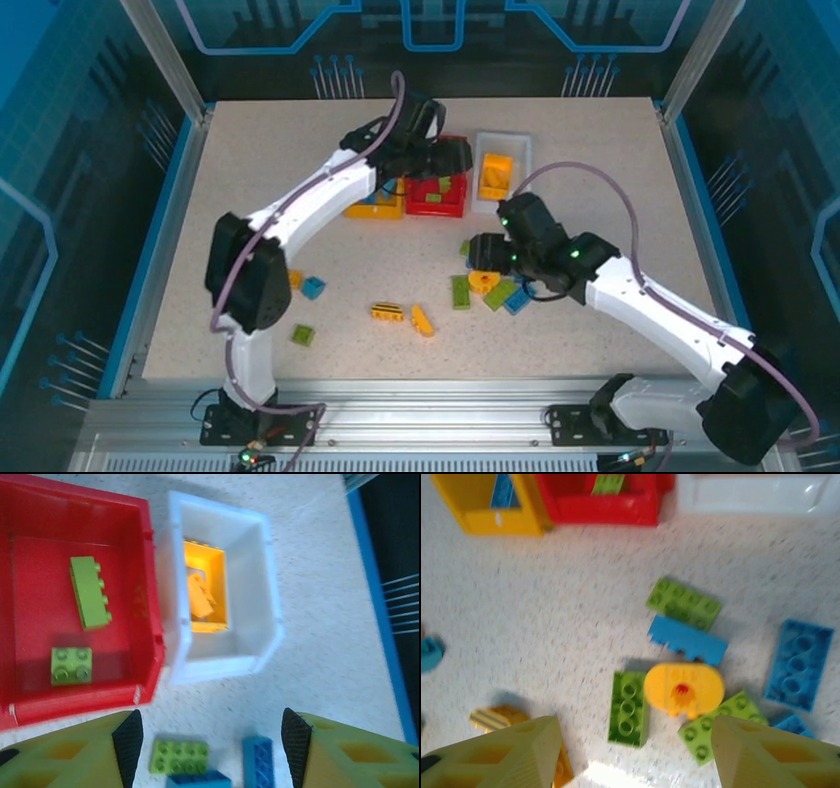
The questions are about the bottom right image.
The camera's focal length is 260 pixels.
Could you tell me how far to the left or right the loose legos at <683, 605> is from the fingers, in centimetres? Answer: Right by 4.5 cm
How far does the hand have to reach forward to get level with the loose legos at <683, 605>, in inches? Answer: Approximately 6.1 in
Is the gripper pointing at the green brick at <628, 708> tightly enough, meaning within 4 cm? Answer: No
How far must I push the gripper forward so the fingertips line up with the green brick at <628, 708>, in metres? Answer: Approximately 0.108 m
